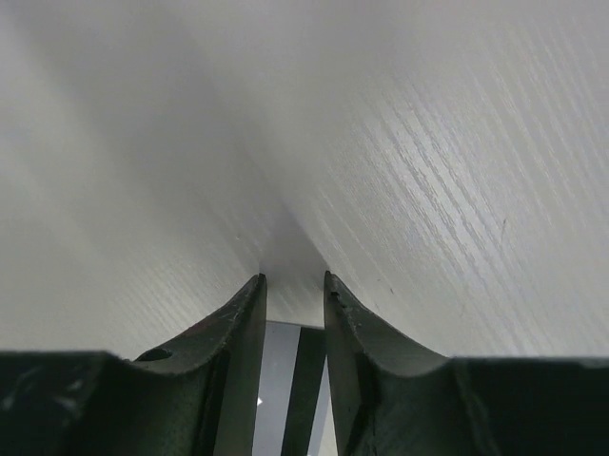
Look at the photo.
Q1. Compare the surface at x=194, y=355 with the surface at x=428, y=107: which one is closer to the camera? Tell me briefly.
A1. The surface at x=194, y=355, it seems.

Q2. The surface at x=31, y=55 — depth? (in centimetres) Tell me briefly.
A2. Roughly 12.4 cm from the viewpoint.

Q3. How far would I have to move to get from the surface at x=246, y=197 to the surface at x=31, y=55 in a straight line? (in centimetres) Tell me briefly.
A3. About 8.6 cm.

